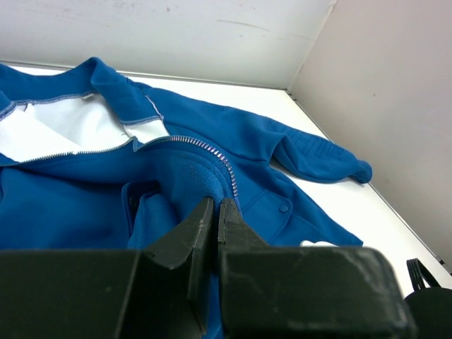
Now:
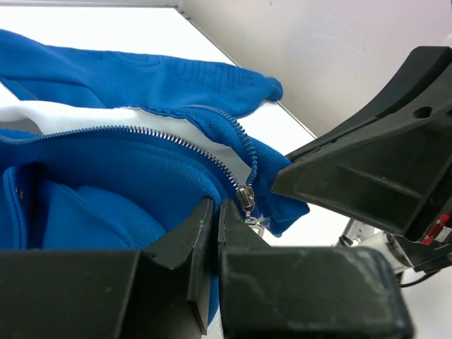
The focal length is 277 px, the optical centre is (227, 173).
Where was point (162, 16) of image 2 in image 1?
[273, 95]
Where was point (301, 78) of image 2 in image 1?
[395, 163]
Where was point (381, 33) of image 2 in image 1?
out of view
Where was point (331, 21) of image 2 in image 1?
[434, 116]
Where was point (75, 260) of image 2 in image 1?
on the gripper
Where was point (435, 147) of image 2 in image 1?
out of view
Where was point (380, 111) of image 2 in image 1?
out of view
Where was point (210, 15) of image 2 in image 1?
[315, 99]
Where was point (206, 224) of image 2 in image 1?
on the gripper
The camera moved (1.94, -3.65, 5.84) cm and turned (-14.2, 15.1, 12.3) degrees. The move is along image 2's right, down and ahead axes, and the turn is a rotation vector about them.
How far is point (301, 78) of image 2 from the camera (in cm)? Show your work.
In image 1: (395, 163)
Lens distortion: small
With the camera's turn undone = (395, 163) rotated by (14.2, -15.1, -12.3) degrees = (301, 71)
Disparity in y = 71 - 78 = -7 px, too small to triangulate
Estimated depth: about 65.4 cm
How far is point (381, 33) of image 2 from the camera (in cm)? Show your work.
In image 1: out of view, so can't triangulate
Estimated depth: about 52.7 cm
